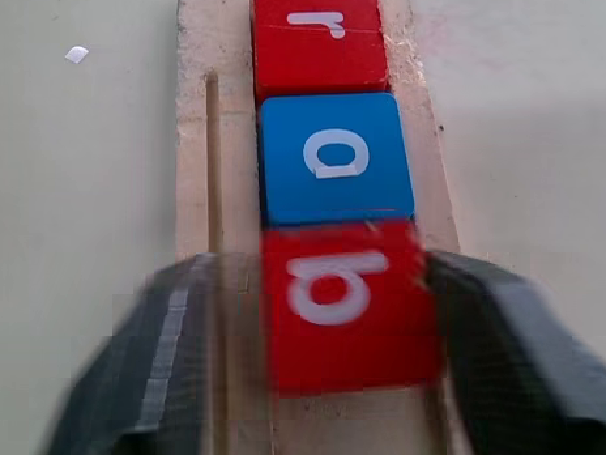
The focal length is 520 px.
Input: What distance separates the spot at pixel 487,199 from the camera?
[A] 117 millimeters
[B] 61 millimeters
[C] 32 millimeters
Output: A
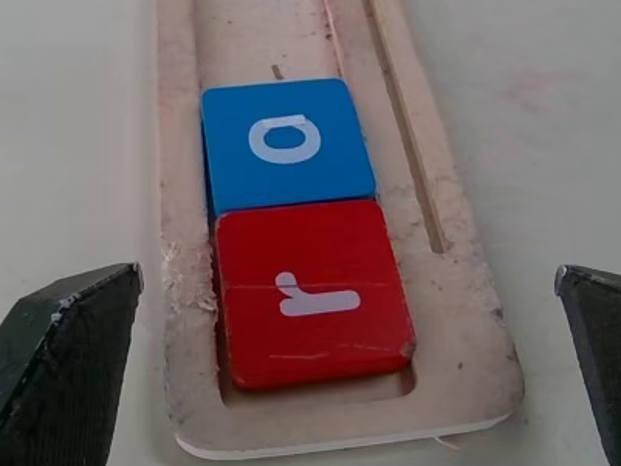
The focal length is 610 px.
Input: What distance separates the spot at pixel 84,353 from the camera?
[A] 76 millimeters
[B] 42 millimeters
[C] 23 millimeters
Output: A
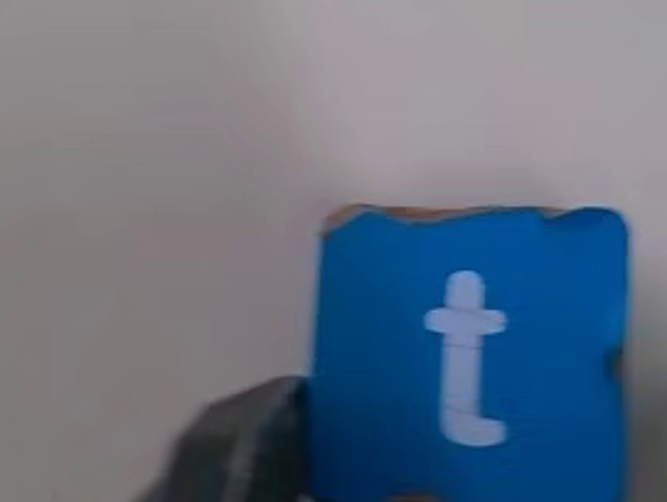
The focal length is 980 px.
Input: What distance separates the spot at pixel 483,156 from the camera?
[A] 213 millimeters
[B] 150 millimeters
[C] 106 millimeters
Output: C
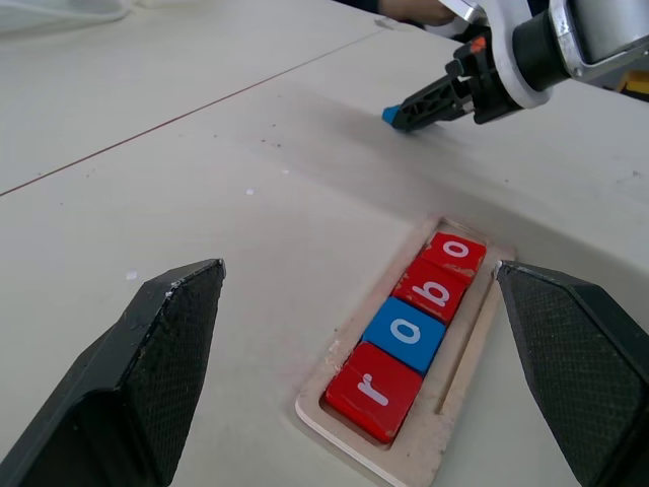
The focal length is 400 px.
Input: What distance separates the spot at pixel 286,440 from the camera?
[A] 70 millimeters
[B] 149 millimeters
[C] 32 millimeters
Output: B
